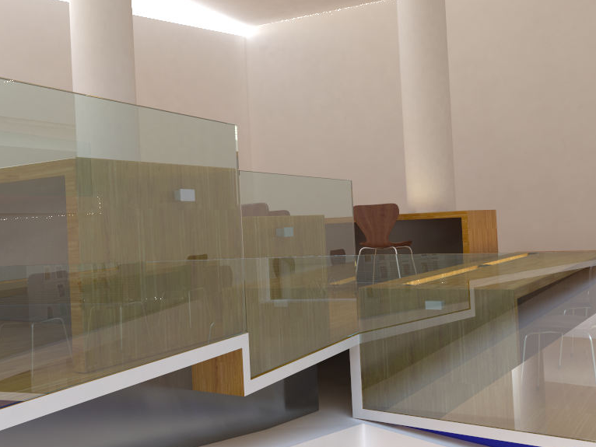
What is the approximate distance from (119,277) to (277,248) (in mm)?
947

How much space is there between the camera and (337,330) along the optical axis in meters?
3.26

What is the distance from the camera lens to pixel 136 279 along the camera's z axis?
1.99m

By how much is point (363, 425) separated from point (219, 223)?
1557 millimetres

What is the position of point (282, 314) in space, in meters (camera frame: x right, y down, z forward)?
(-0.06, 0.37, 2.79)

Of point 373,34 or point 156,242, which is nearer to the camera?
point 156,242

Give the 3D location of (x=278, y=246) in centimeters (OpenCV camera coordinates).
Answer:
(-8, 9, 278)

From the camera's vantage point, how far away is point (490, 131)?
759 cm

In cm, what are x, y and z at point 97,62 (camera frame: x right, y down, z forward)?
(-133, -107, 451)

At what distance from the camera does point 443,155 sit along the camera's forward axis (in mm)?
6152

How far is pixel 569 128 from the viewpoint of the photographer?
23.6 feet

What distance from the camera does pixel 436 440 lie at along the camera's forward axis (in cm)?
326

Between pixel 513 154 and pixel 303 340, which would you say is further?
pixel 513 154

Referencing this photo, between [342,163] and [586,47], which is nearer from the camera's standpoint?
[586,47]

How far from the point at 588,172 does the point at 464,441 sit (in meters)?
4.65

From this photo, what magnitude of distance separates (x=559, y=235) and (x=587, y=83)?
5.11 feet

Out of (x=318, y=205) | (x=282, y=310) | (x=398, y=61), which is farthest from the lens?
(x=398, y=61)

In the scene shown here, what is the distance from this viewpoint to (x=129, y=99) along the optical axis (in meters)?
4.64

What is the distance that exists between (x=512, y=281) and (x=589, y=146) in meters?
4.64

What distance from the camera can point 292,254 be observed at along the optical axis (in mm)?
2890

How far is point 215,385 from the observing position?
2.56 m

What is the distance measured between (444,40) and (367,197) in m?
2.55

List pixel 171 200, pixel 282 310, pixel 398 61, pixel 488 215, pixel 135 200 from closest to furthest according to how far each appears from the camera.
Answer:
pixel 135 200 < pixel 171 200 < pixel 282 310 < pixel 488 215 < pixel 398 61
